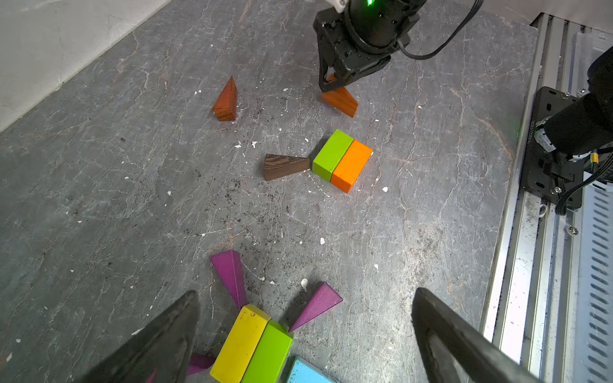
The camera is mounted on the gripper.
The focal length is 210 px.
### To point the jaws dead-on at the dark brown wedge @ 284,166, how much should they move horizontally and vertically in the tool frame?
2.8 centimetres left, then 2.2 centimetres down

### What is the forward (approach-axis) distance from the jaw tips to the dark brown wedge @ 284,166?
19.9 centimetres

